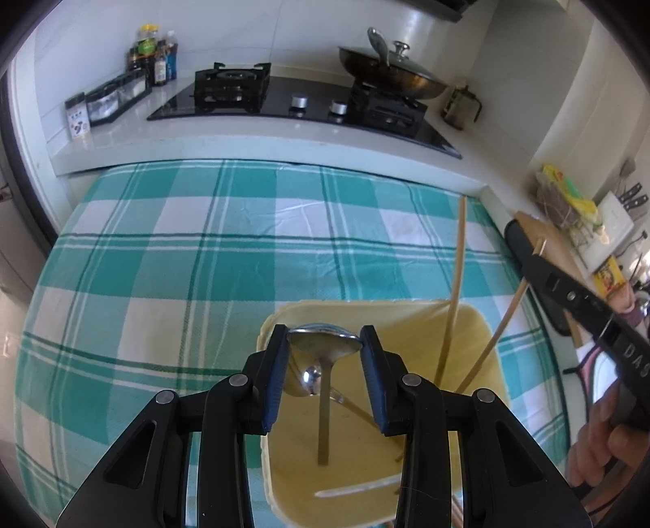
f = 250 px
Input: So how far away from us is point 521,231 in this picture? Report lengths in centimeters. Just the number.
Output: 40.5
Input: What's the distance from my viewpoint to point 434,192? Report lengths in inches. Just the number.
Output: 19.6
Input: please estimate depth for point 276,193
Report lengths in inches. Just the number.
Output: 15.0
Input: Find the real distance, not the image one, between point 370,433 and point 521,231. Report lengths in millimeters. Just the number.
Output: 488
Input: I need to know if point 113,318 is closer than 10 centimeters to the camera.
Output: no
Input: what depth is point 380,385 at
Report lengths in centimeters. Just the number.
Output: 7.8
